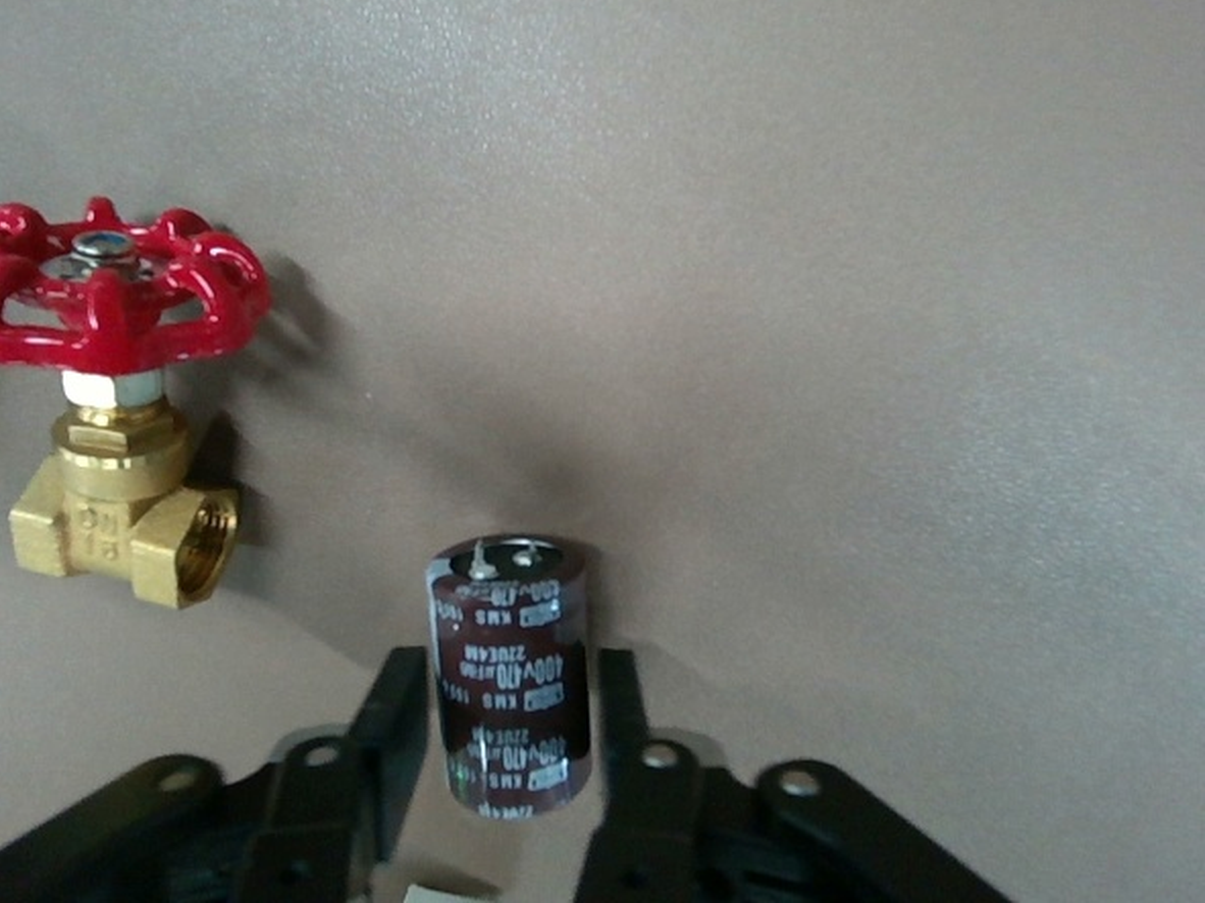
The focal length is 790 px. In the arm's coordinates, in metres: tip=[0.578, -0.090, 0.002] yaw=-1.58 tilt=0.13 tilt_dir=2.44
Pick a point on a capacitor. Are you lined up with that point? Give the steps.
Capacitor: pixel (506, 620)
Going straight down, the gripper lands at: (509, 721)
Error right in the picture ≈ 0.004 m
Error up in the picture ≈ 0.031 m
Picture right, in the arm's axes = (cos(yaw), sin(yaw)) = (cos(-1.58), sin(-1.58)) = (-0.009, -1.000)
Picture up, in the arm's axes = (-sin(yaw), cos(yaw)) = (1.000, -0.009)
Move = error right * picture right + error up * picture up = 0.004 * (-0.009, -1.000) + 0.031 * (1.000, -0.009) = (0.031, -0.004) m
New position = tip + move = (0.578, -0.090) + (0.031, -0.004) = (0.609, -0.094) m
Distance to move = sqrt(0.031^2 + (-0.004)^2) = 0.031 m
Lined up (within 0.02 m)? 0.031 >= 0.02, so no
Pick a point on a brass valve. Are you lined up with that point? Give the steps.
Brass valve: pixel (107, 437)
Going straight down, the gripper lands at: (509, 721)
Error right in the picture ≈ -0.068 m
Error up in the picture ≈ 0.064 m
Picture right, in the arm's axes = (cos(yaw), sin(yaw)) = (cos(-1.58), sin(-1.58)) = (-0.009, -1.000)
Picture up, in the arm's axes = (-sin(yaw), cos(yaw)) = (1.000, -0.009)
Move = error right * picture right + error up * picture up = -0.068 * (-0.009, -1.000) + 0.064 * (1.000, -0.009) = (0.065, 0.067) m
New position = tip + move = (0.578, -0.090) + (0.065, 0.067) = (0.643, -0.023) m
Distance to move = sqrt(0.065^2 + 0.067^2) = 0.093 m
Lined up (within 0.02 m)? 0.093 >= 0.02, so no
